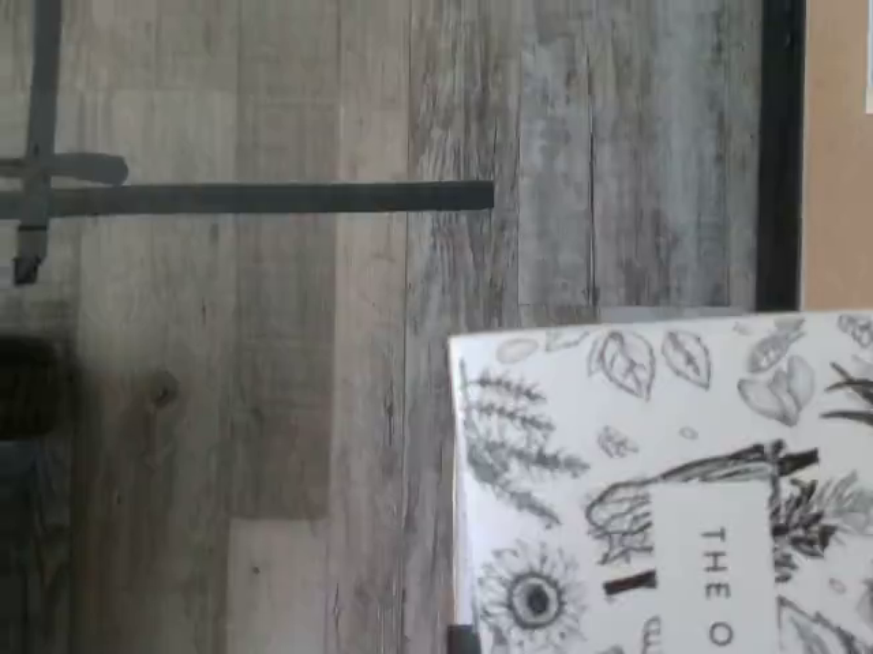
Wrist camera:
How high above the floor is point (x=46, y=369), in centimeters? 7.3
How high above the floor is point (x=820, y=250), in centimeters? 7.2
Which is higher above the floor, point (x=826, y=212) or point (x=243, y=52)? point (x=826, y=212)
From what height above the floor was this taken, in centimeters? 52.7
